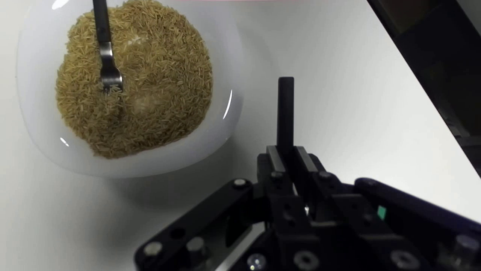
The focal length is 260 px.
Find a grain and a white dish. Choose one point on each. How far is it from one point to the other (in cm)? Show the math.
Grain: pixel (129, 121), depth ≈ 26.6 cm
White dish: pixel (52, 16), depth ≈ 26.0 cm
Offset across the image ≈ 13.0 cm
Depth offset = 26.6 - 26.0 = 0.6 cm
Total distance = √(offset across the image² + depth offset²) = √(13.0² + 0.6²) = 13.0 cm
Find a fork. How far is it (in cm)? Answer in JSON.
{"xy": [111, 75], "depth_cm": 26.8}
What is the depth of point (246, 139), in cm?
28.6
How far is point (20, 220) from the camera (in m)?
0.258
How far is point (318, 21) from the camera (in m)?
0.313
